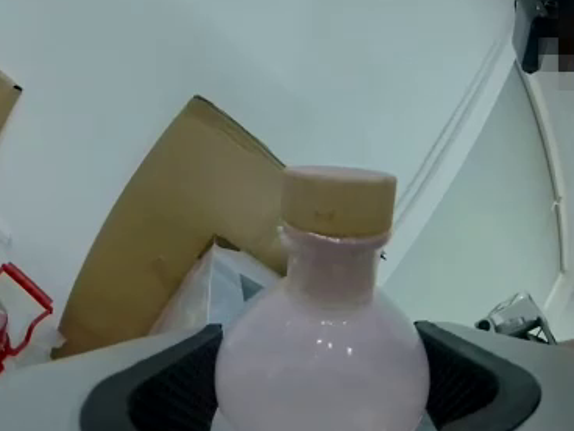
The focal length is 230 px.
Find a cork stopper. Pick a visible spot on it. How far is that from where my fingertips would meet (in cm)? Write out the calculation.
Where the fingertips would meet: pixel (334, 320), depth ≈ 11.0 cm
Cork stopper: pixel (326, 202), depth ≈ 6.4 cm
Forward = object depth - fingertip depth = 6.4 - 11.0 = -4.6 cm
Right of the fingertips ≈ -0.6 cm
Down from the fingertips ≈ -5.6 cm
Distance = √(forward² + right² + down²) = √((-4.6)² + (-0.6)² + (-5.6)²) = 7.3 cm
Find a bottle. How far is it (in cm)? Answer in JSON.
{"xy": [323, 367], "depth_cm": 6.2}
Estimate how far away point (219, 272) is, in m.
0.306
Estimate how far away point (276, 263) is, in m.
0.528
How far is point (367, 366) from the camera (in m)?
0.063
